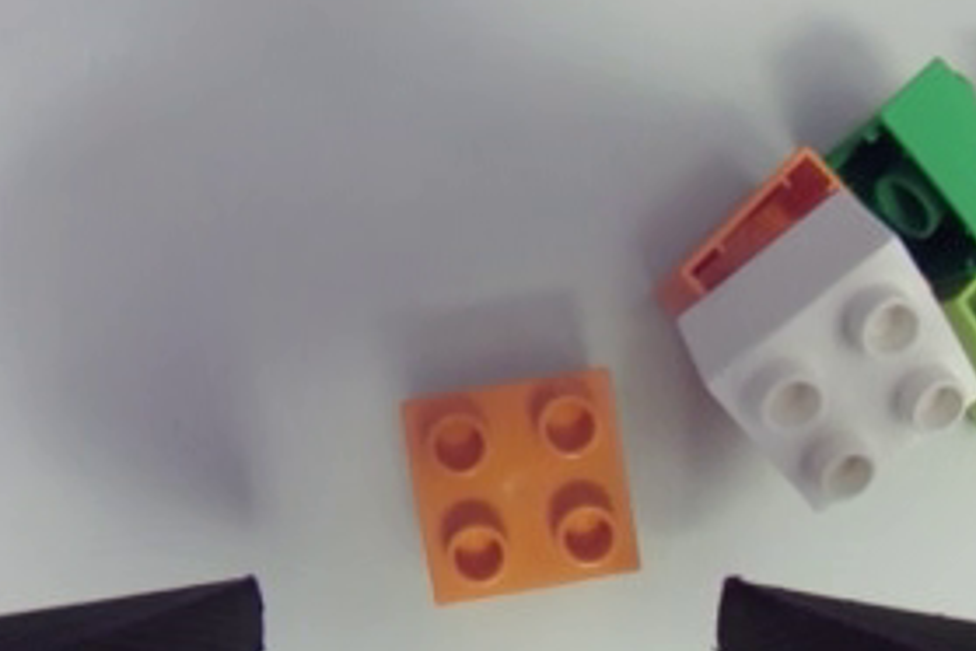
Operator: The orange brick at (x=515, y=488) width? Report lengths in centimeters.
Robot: ~3.2 cm
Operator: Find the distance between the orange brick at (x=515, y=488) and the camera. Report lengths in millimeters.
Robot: ~116 mm
